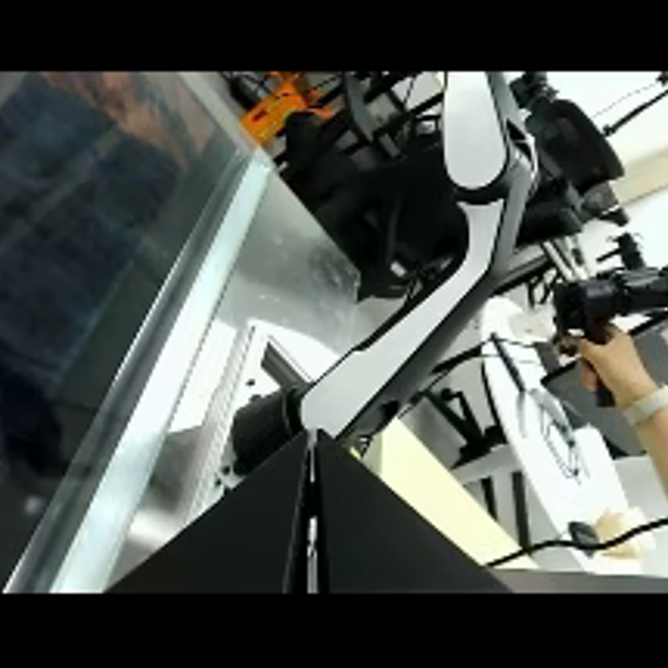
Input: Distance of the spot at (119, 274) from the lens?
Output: 752 mm.
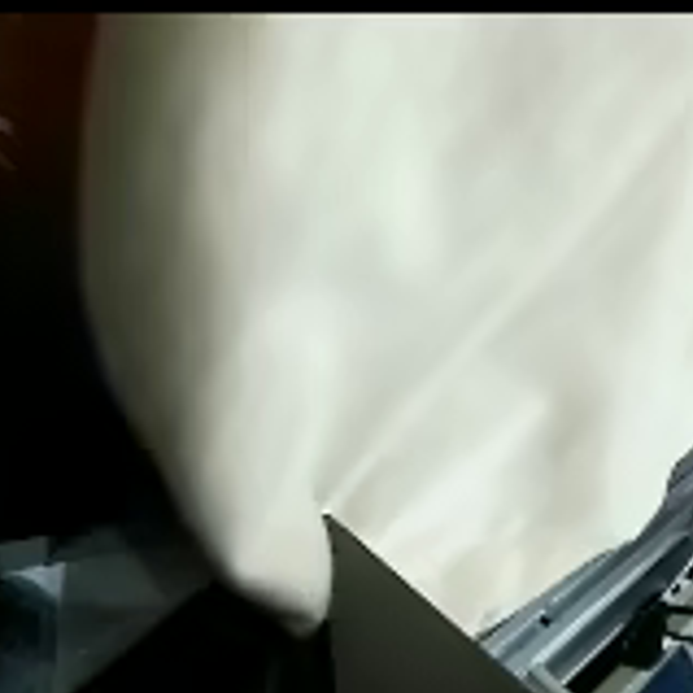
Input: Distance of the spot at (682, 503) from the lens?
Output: 536 mm.
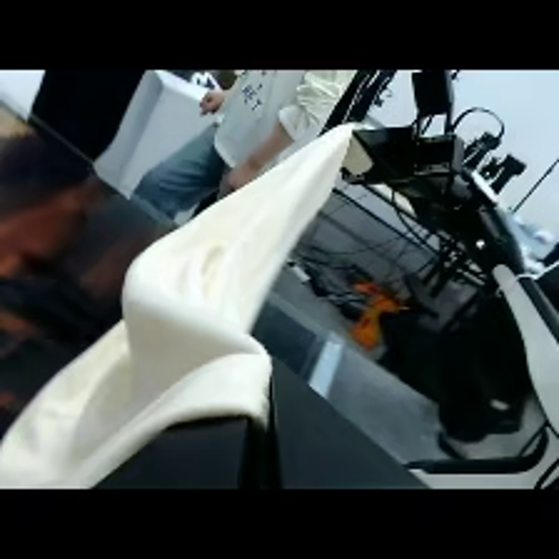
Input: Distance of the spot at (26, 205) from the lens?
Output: 1060 mm.
